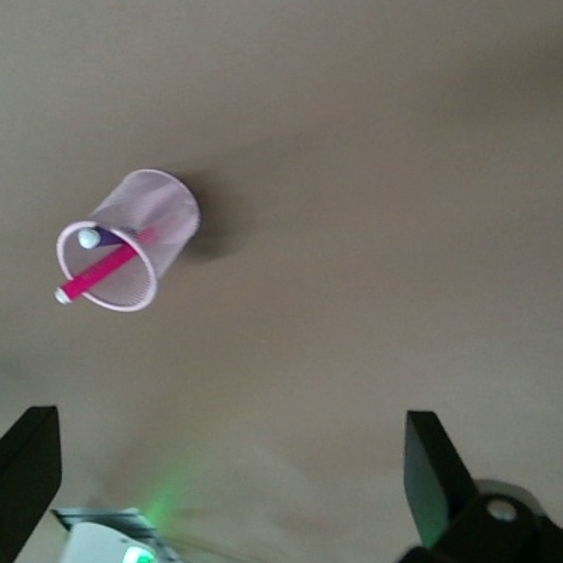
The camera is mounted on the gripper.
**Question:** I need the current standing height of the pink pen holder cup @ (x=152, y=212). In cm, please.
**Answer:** Its top is 9.3 cm up.

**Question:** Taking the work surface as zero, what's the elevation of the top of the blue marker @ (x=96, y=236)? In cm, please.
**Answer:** Its top is 10.9 cm up.

